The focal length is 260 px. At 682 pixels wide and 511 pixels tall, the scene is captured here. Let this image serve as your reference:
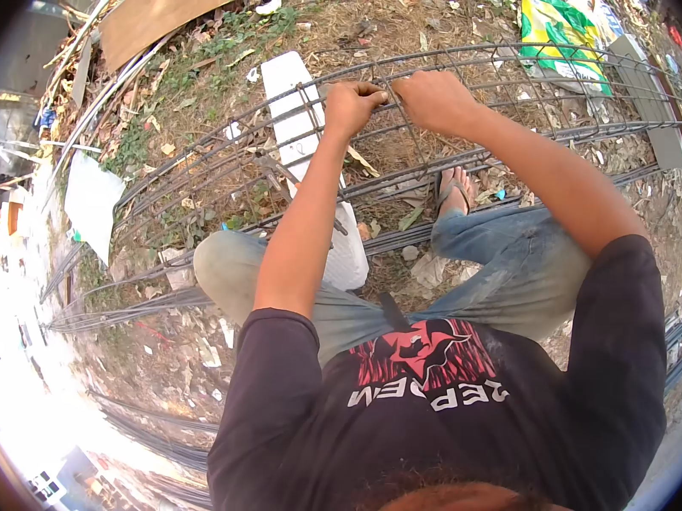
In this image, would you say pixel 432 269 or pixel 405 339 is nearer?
pixel 405 339

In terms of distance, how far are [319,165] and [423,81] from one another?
0.605 ft

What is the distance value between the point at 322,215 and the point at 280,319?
0.467 feet

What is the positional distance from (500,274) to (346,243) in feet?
0.997

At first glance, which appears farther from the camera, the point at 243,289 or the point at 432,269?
the point at 432,269

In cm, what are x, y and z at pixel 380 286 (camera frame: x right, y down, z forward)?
(11.2, 8.8, 74.3)

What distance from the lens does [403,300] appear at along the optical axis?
29.07 inches

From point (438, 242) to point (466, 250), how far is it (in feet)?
0.431

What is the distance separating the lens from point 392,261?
0.729 meters

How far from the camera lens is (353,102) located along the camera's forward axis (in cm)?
34.1

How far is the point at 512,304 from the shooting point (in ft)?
0.988

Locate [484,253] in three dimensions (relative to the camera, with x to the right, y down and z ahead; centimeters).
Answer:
(26.1, -0.2, 42.6)

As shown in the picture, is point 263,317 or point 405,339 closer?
point 263,317

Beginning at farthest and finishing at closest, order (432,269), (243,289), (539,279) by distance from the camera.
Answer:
(432,269), (243,289), (539,279)

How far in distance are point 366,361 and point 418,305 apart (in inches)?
17.84

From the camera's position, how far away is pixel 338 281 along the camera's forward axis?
21.52 inches

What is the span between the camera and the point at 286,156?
20.90 inches

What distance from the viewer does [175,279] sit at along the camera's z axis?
0.846m

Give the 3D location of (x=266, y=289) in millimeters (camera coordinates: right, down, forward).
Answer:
(-92, 42, 314)

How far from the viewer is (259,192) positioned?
74.7 cm

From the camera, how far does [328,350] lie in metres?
0.429

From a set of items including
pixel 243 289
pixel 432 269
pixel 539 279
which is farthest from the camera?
pixel 432 269

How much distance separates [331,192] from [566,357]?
0.359 m
